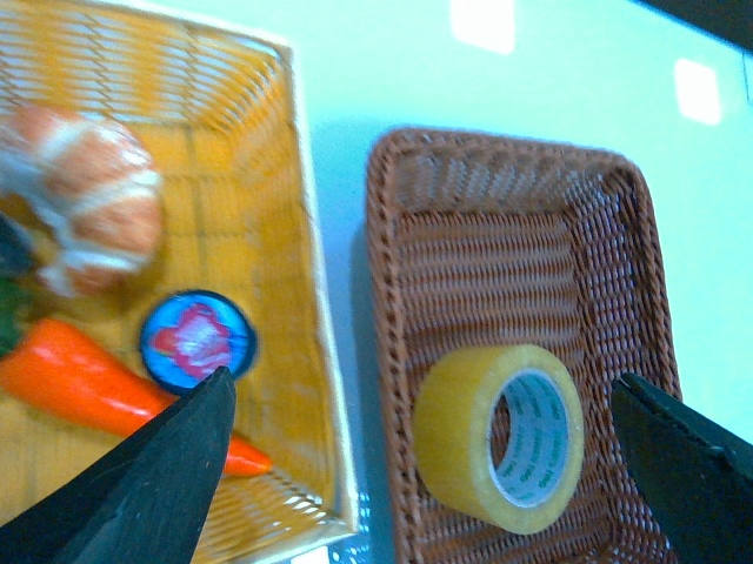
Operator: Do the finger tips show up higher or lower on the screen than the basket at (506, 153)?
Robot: Lower
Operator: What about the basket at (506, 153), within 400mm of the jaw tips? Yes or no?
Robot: Yes
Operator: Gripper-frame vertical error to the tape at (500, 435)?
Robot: Down by 197mm
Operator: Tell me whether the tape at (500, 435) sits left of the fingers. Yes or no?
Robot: No
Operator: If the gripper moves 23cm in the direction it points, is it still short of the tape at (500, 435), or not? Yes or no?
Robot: No
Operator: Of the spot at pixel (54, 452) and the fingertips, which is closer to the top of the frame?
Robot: The fingertips
